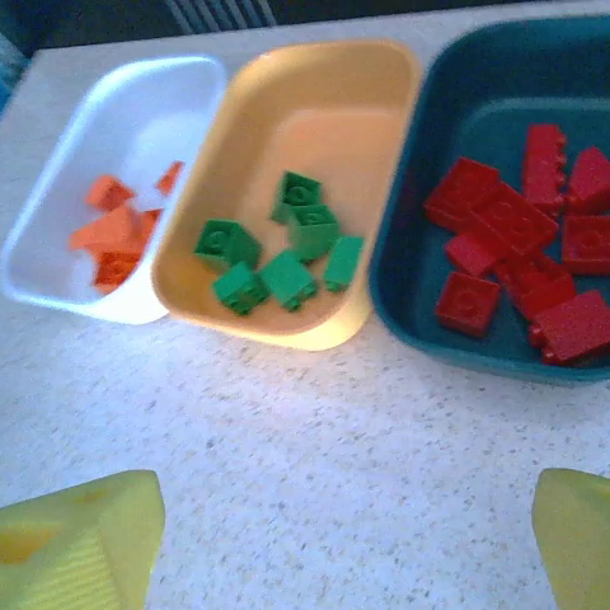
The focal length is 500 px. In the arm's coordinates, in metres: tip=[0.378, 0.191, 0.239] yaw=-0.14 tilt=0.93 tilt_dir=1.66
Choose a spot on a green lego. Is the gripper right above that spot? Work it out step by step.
Green lego: at (289, 280)
Spot straight below the gripper: (459, 526)
Gap right in the picture ≈ -0.104 m
Gap up in the picture ≈ 0.169 m
Picture right, in the arm's axes = (cos(yaw), sin(yaw)) = (cos(-0.14), sin(-0.14)) = (0.990, -0.140)
Picture up, in the arm's axes = (-sin(yaw), cos(yaw)) = (0.140, 0.990)
Move = gap right · picture right + gap up · picture up = -0.104 · (0.990, -0.140) + 0.169 · (0.140, 0.990) = (-0.079, 0.182) m
Goal = tip + move = (0.378, 0.191) + (-0.079, 0.182) = (0.299, 0.373) m
Distance to move = √((-0.079)² + 0.182²) = 0.198 m
Lined up (within 0.02 m)? 0.198 ≥ 0.02, so no
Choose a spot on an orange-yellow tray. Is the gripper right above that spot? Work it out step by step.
Orange-yellow tray: at (319, 111)
Spot straight below the gripper: (459, 526)
Gap right in the picture ≈ -0.083 m
Gap up in the picture ≈ 0.335 m
Picture right, in the arm's axes = (cos(yaw), sin(yaw)) = (cos(-0.14), sin(-0.14)) = (0.990, -0.140)
Picture up, in the arm's axes = (-sin(yaw), cos(yaw)) = (0.140, 0.990)
Move = gap right · picture right + gap up · picture up = -0.083 · (0.990, -0.140) + 0.335 · (0.140, 0.990) = (-0.035, 0.343) m
Goal = tip + move = (0.378, 0.191) + (-0.035, 0.343) = (0.343, 0.534) m
Distance to move = √((-0.035)² + 0.343²) = 0.345 m
Lined up (within 0.02 m)? 0.345 ≥ 0.02, so no
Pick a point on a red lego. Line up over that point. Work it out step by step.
Red lego: at (599, 244)
Spot straight below the gripper: (459, 526)
Gap right in the picture ≈ 0.103 m
Gap up in the picture ≈ 0.155 m
Picture right, in the arm's axes = (cos(yaw), sin(yaw)) = (cos(-0.14), sin(-0.14)) = (0.990, -0.140)
Picture up, in the arm's axes = (-sin(yaw), cos(yaw)) = (0.140, 0.990)
Move = gap right · picture right + gap up · picture up = 0.103 · (0.990, -0.140) + 0.155 · (0.140, 0.990) = (0.124, 0.139) m
Goal = tip + move = (0.378, 0.191) + (0.124, 0.139) = (0.502, 0.330) m
Distance to move = √(0.124² + 0.139²) = 0.186 m
Lined up before the move (within 0.02 m)? 0.186 ≥ 0.02, so no
